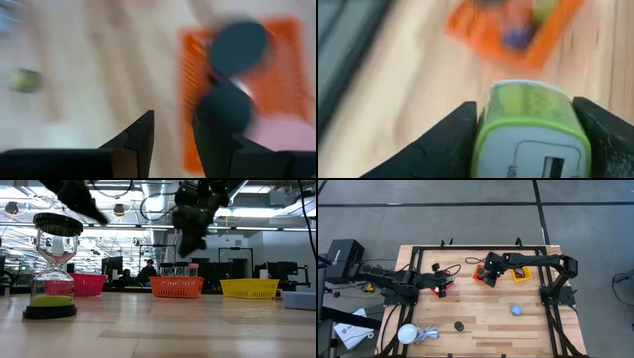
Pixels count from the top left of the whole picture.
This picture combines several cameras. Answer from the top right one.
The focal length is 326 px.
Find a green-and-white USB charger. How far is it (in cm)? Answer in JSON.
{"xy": [531, 150], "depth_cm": 7.8}
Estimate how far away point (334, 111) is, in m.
0.411
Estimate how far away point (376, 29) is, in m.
0.471
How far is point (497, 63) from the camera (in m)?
0.372
